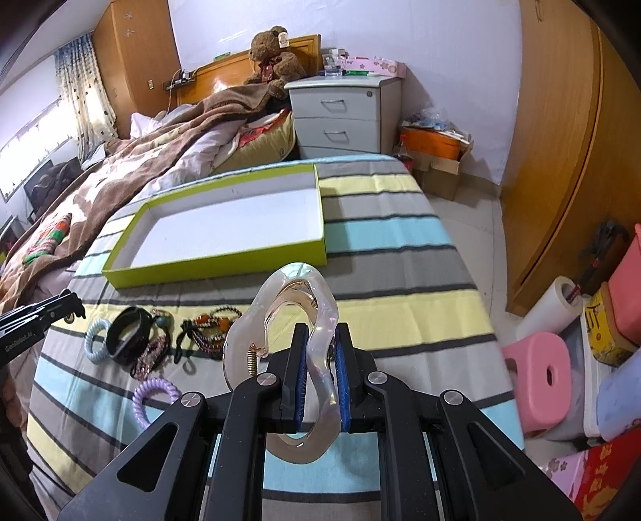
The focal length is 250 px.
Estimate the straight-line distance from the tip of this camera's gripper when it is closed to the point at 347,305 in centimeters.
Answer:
7.3

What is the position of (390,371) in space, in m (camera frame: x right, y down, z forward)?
(0.050, 0.072, 0.158)

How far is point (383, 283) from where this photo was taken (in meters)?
0.209

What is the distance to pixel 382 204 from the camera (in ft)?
0.934

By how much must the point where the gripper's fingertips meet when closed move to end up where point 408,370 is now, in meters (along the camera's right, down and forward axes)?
(0.063, 0.035, 0.028)

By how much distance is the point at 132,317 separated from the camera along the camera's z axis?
0.199m

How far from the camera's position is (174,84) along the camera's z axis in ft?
4.422

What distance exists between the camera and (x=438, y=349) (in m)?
0.163

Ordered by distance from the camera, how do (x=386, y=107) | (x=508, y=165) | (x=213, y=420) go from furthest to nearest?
(x=508, y=165) > (x=386, y=107) > (x=213, y=420)

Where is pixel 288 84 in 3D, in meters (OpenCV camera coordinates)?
(-0.124, -0.762, 0.805)

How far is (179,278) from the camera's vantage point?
231 millimetres

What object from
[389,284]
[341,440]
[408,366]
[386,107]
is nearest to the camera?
[341,440]

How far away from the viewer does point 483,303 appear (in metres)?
0.181

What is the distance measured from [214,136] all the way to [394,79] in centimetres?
80.9

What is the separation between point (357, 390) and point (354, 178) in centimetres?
30.9

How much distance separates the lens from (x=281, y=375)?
0.268 ft

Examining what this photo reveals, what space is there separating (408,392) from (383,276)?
152mm

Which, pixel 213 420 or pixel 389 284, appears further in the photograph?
pixel 389 284

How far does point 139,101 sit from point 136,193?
166.0cm

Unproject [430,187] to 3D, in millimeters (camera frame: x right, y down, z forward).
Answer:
(549, -403, 1084)

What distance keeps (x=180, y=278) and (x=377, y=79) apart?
1002 mm

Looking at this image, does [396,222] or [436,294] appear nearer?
[436,294]

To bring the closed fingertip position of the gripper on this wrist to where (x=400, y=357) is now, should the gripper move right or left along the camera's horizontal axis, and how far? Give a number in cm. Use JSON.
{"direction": "right", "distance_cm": 5.8}

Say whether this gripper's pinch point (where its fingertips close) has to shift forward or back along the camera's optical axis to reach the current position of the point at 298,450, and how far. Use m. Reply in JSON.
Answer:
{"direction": "back", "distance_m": 0.040}

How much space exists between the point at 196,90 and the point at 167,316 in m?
2.125

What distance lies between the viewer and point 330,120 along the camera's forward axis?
0.869 meters

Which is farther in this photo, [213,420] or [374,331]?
[374,331]
